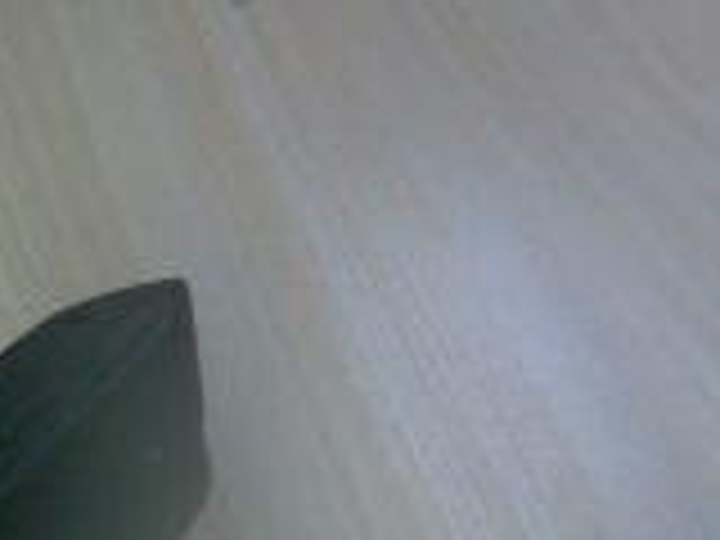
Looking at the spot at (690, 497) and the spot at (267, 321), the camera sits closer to the spot at (690, 497).
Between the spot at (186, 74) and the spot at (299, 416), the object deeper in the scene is the spot at (186, 74).
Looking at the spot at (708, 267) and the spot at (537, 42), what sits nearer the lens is the spot at (708, 267).
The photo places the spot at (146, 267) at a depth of 212 mm.
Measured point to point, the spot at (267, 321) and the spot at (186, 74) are 70 mm apart.
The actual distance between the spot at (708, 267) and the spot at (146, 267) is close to 114 mm.
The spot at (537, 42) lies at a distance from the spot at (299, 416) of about 102 mm.
